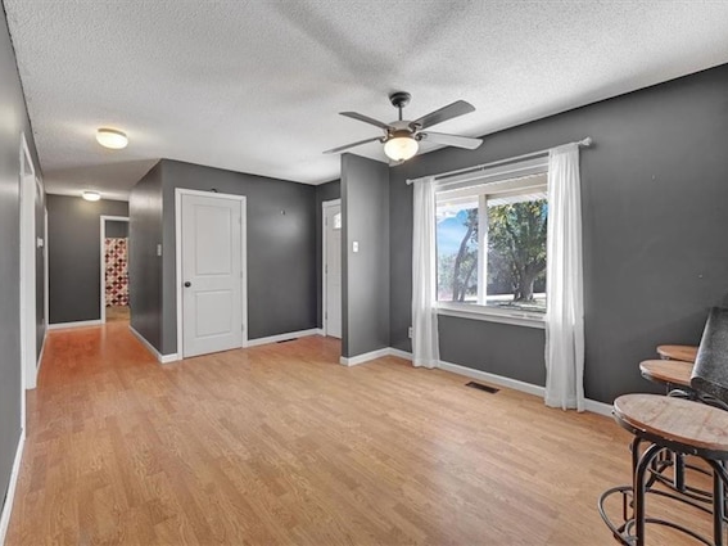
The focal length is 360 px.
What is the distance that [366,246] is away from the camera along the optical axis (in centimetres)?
461

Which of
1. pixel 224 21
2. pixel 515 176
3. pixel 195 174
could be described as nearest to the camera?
pixel 224 21

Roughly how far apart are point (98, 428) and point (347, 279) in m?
2.74

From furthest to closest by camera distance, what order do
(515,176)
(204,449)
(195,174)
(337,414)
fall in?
(195,174)
(515,176)
(337,414)
(204,449)

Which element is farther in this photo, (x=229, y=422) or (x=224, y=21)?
(x=229, y=422)

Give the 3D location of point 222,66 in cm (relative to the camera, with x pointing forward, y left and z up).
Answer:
(235, 95, 138)

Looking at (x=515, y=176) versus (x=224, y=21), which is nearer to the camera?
(x=224, y=21)

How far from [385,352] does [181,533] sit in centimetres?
335

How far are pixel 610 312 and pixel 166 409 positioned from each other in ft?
12.6

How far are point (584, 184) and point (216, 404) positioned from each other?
3.76m

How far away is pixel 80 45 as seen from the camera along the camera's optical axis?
209 cm

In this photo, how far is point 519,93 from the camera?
2826 mm

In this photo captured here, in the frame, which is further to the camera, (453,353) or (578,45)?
(453,353)

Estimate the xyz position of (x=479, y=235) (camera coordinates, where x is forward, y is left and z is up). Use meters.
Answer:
(3.98, -1.27, 0.41)

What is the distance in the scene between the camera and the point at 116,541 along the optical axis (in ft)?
5.28

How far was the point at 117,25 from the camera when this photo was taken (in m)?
1.92

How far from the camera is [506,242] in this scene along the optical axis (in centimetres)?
378

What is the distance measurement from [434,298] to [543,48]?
2.64 m

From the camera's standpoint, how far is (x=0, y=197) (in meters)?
1.75

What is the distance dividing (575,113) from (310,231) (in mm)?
4126

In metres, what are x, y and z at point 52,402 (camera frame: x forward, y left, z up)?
(3.12, 2.82, -1.17)

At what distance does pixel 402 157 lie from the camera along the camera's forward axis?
262 centimetres

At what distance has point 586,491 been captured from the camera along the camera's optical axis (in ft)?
6.63
